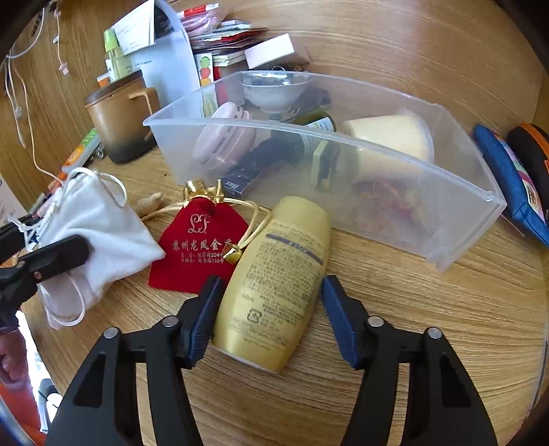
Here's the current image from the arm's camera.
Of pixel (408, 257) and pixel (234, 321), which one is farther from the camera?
Pixel (408, 257)
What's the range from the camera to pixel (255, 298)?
8.9 cm
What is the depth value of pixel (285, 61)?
22.7 cm
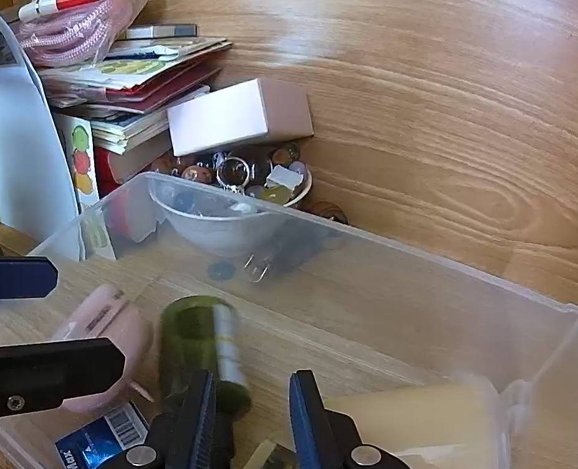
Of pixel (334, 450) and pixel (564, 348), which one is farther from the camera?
Pixel (564, 348)
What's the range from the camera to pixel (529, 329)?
15.7 cm
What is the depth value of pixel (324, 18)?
23.3 cm
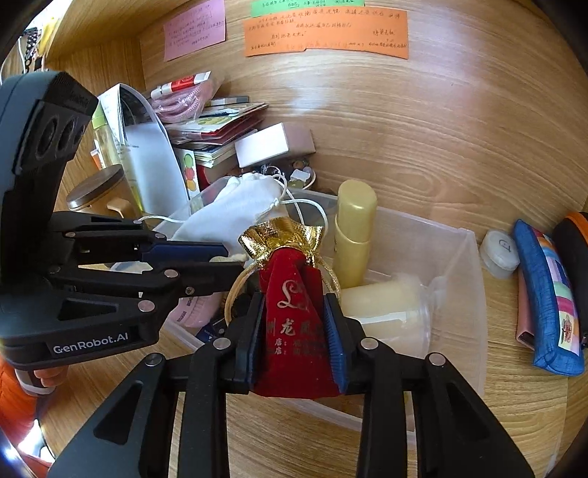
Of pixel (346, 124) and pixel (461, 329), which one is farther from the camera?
Pixel (346, 124)
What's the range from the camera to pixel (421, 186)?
25.1 cm
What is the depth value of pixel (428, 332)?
10.7 cm
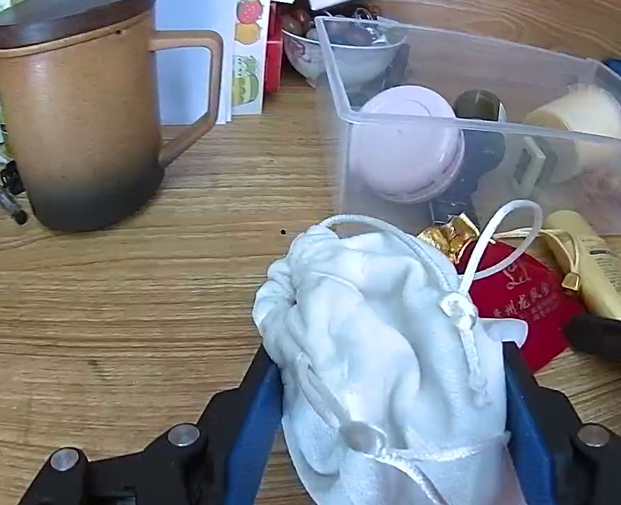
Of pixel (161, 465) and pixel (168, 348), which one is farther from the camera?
Pixel (168, 348)
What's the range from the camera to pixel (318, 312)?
10.9 cm
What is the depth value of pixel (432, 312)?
11.1 cm
